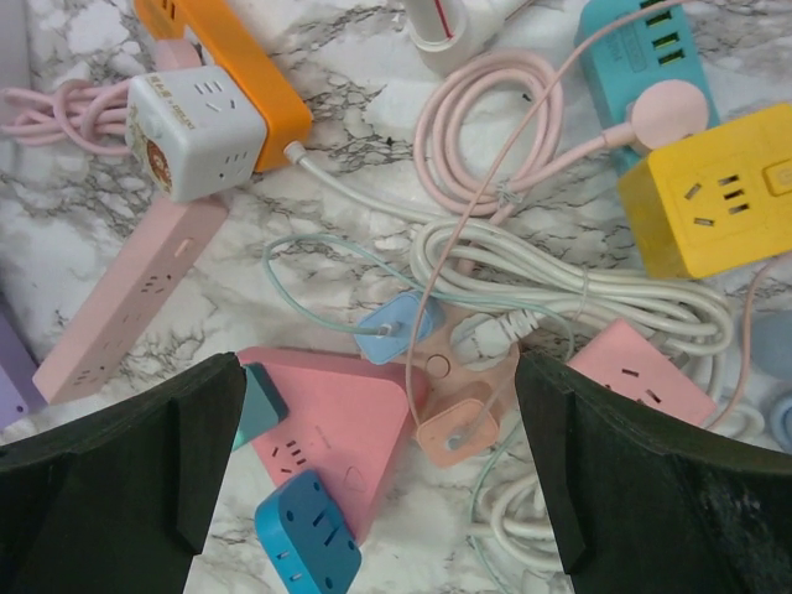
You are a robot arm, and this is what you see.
Query: How far across, left or right, is the teal adapter near 652,50 from the jaws? (Unit: mm) Roughly is fine.
Result: That's 143 mm to the right.
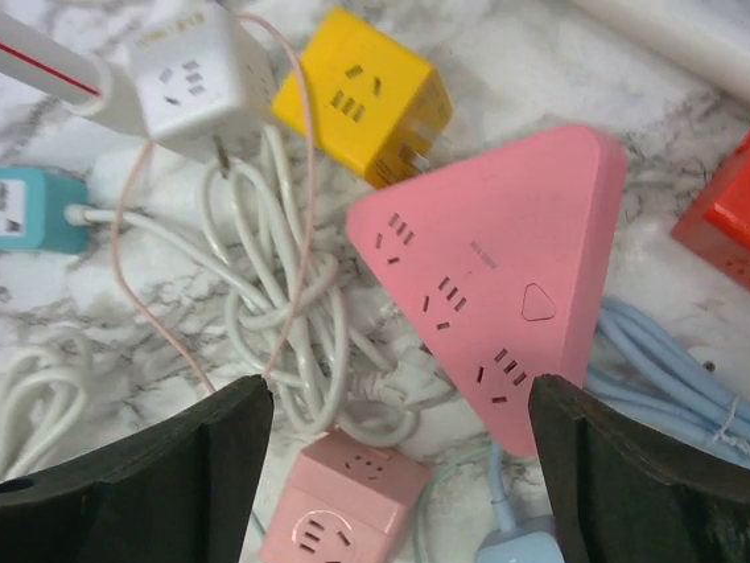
Query: How far across, left or right, is the pink socket block near 349,496 from the jaws? (Unit: mm) Roughly is fine.
Result: That's 27 mm to the left.
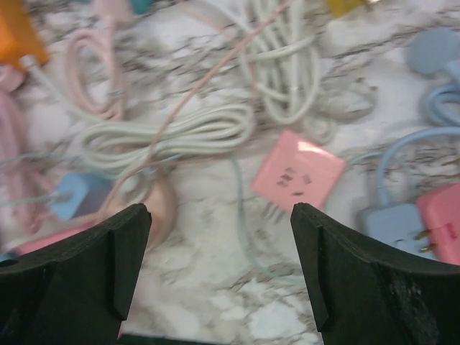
Query: How far across, left or right, is the blue block plug near 82,190 from the jaws? (Unit: mm) Roughly is fine.
Result: That's 128 mm to the left.
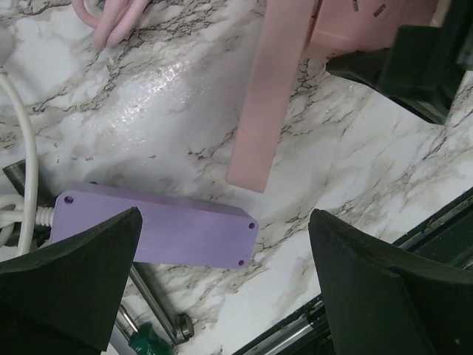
Query: How far across, left or right, is the pink strip near 288,18 from the jaws? (Unit: mm) Roughly is fine.
Result: That's 36 mm to the right.
